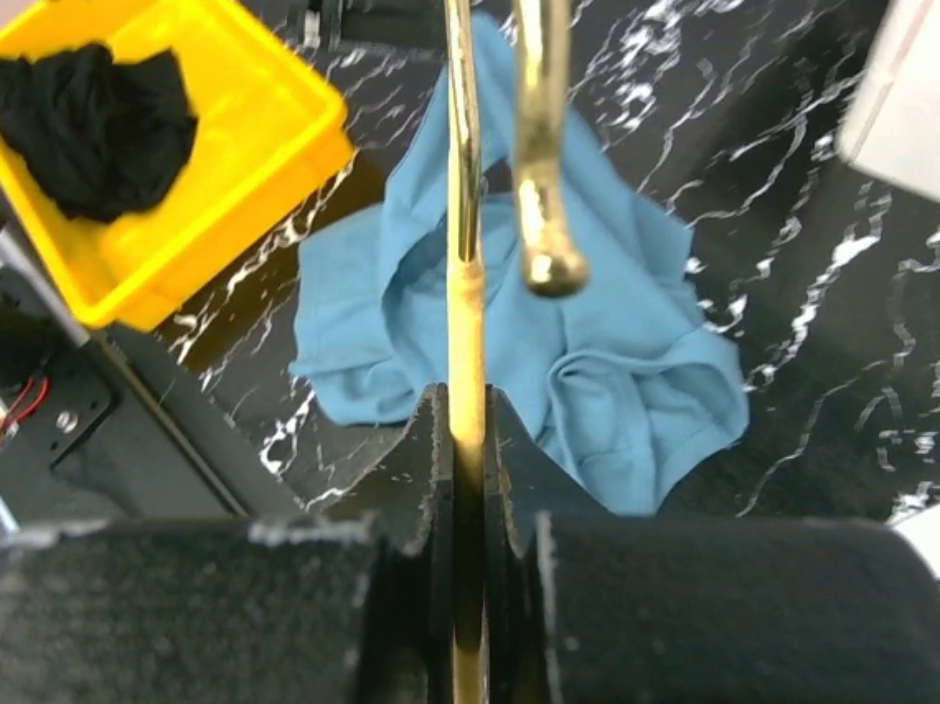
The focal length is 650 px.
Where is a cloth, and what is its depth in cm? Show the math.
Location: (103, 131)
Endpoints: (15, 151), (187, 99)
Span in the image = √((187 − 15)² + (151 − 99)²) = 180 px
Real span ≈ 15.1 cm
Depth = focal length × real span / span in the image = 650 × 15.1 / 180 = 54.5 cm
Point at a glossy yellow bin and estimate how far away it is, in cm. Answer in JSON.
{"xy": [202, 229], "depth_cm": 46.0}
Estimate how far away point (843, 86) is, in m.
0.451
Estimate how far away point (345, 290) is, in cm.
46.8
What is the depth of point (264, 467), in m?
0.442
